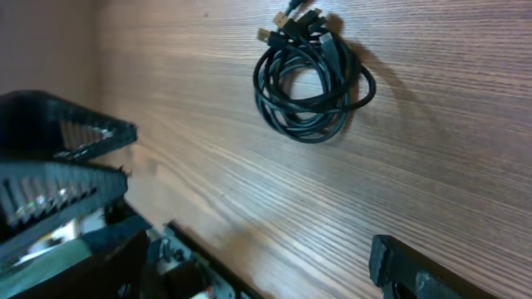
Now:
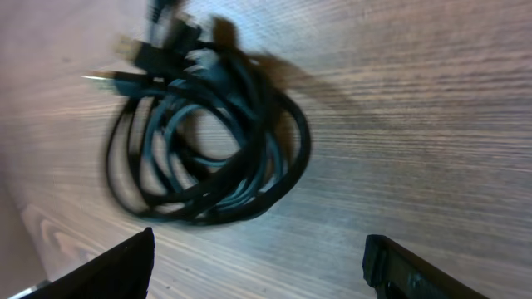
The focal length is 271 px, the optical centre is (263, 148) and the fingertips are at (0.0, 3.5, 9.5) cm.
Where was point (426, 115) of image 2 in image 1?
[439, 97]
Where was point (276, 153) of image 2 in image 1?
[345, 104]
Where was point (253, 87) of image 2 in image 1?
[349, 61]
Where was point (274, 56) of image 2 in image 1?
[362, 46]
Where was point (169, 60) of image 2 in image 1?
[303, 32]
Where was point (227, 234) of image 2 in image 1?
[289, 156]
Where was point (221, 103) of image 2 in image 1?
[325, 64]
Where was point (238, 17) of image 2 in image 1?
[346, 17]
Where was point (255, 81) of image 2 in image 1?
[351, 58]
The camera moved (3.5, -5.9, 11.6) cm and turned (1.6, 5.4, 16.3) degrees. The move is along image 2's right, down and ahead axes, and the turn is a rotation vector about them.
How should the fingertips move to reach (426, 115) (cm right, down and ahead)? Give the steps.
Match in image 1: (439, 97)
Lens distortion: small
Corrected for the turn = (439, 97) rotated by (-1.6, -5.4, -16.3) degrees = (385, 66)
Parallax in y = 66 - 115 = -49 px
Pixels from centre = 66 - 148 = -82 px
Depth = (focal length · move down - pixels from centre · move ahead) / parallax = (271 · (-5.9) - (-82) · 11.6) / (-49) = (-1598.9 - (-951.2)) / (-49) = -647.7 / (-49) = 13.2 cm
Right of the camera ≈ 8.1 cm
Down from the camera ≈ -1.7 cm
Offset = (right, down, depth) - fingertips = (8.1, -1.7, 13.2) - (0.0, 3.5, 9.5) = (8.1, -5.2, 3.7) cm
If I closed now, would that point be between the fingertips? no
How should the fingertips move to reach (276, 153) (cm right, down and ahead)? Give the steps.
Match in image 1: (345, 104)
Lens distortion: small
Corrected for the turn = (345, 104) rotated by (-1.6, -5.4, -16.3) degrees = (304, 95)
Parallax in y = 95 - 153 = -58 px
Pixels from centre = 95 - 148 = -53 px
Depth = (focal length · move down - pixels from centre · move ahead) / parallax = (271 · (-5.9) - (-53) · 11.6) / (-58) = (-1598.9 - (-614.8)) / (-58) = -984.1 / (-58) = 17.0 cm
Right of the camera = (x - centre x) · depth / focal length = (276 - 263) · 17.0 / 271 = 0.8 cm
Down from the camera = (y - centre y) · depth / focal length = (153 - 148) · 17.0 / 271 = 0.3 cm
Offset = (right, down, depth) - fingertips = (0.8, 0.3, 17.0) - (0.0, 3.5, 9.5) = (0.8, -3.2, 7.5) cm
If I closed now, would that point be between the fingertips? no
